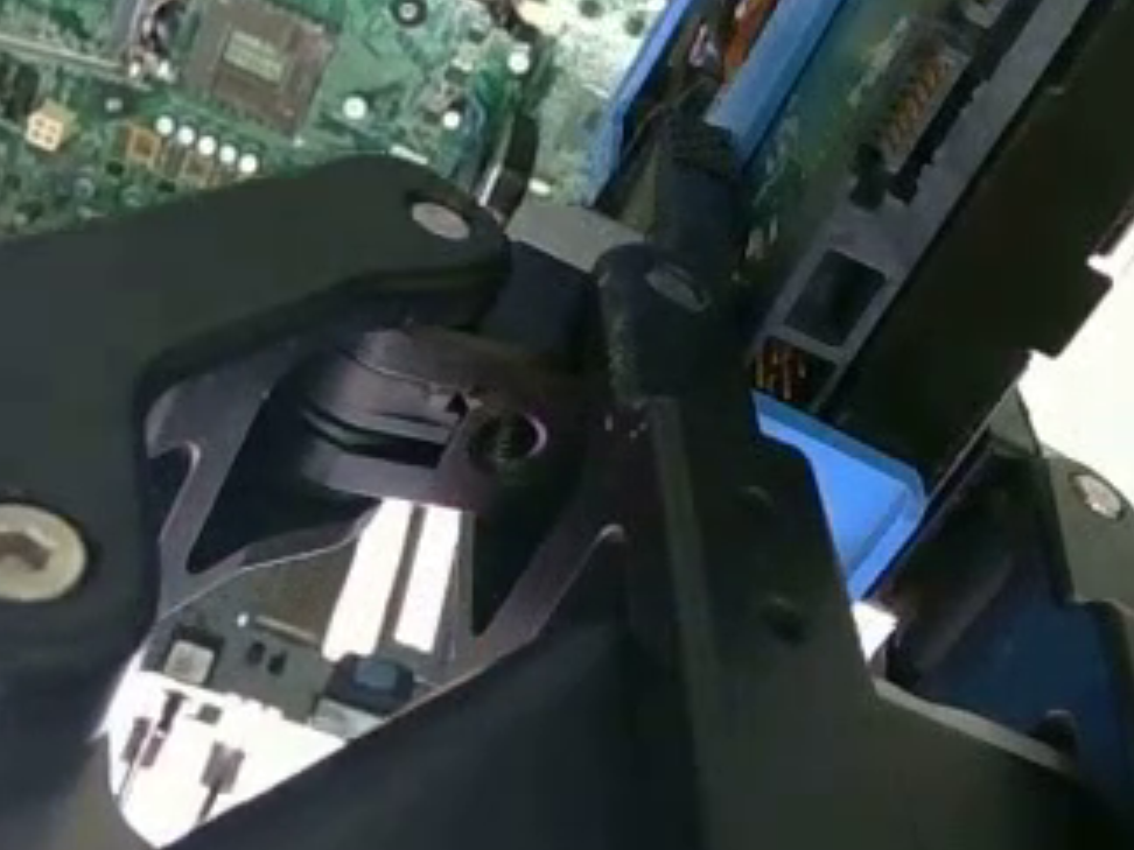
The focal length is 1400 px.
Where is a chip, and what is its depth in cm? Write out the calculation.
Position in the image: (257, 57)
Opposite edges: (202, 32), (318, 90)
Apparent size = √((318 − 202)² + (90 − 32)²) = 130 px
Real size ≈ 4.0 cm
Depth = focal length × real size / apparent size = 1400 × 4.0 / 130 = 43.1 cm
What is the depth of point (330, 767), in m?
0.070
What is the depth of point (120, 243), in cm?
8.9
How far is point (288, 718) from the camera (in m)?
0.395
